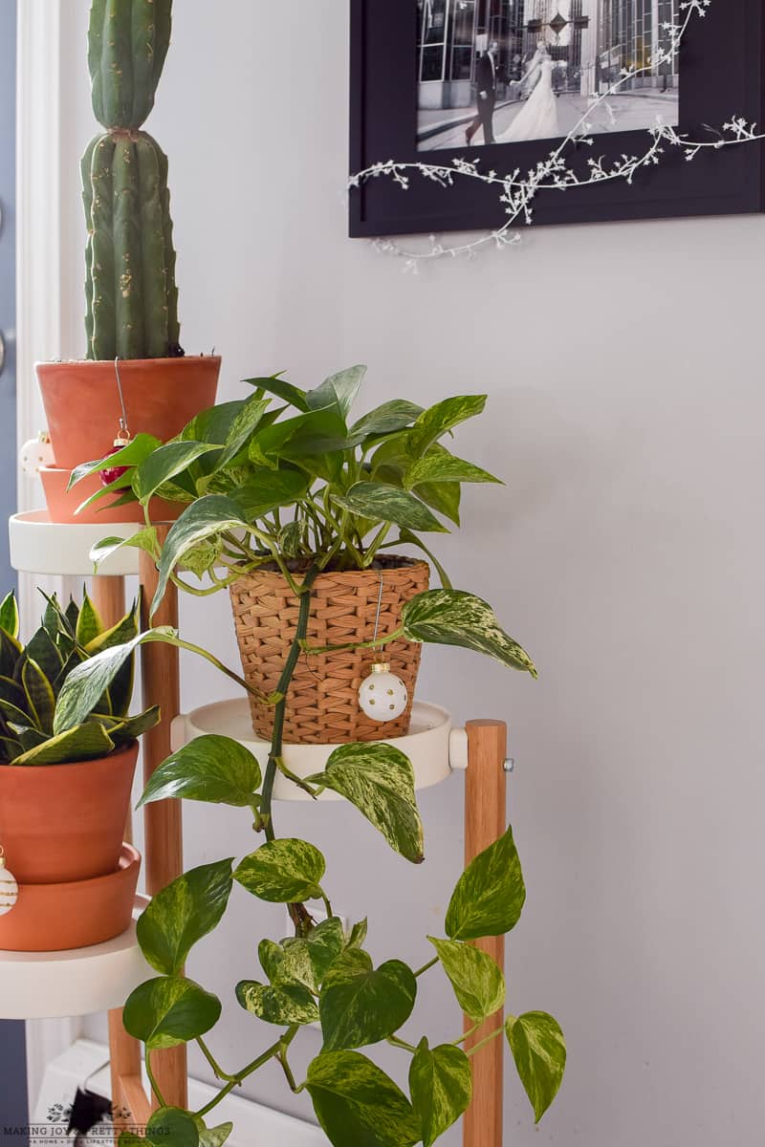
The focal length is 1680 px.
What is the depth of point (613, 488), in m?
1.557
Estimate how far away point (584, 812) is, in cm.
159.4
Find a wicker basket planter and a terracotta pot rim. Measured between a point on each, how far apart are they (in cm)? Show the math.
Wicker basket planter: pixel (327, 625), depth ≈ 135.4 cm
Terracotta pot rim: pixel (128, 361), depth ≈ 148.6 cm
Gap in the image plane ≈ 29.1 cm
Depth gap = 148.6 - 135.4 = 13.2 cm
Straight-line distance = √(gap in the image plane² + depth gap²) = √(29.1² + 13.2²) = 32.0 cm
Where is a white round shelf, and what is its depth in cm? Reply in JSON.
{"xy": [315, 756], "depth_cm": 135.0}
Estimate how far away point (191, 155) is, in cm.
179.6
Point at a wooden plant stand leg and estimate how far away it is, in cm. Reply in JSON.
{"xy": [163, 811], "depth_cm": 153.3}
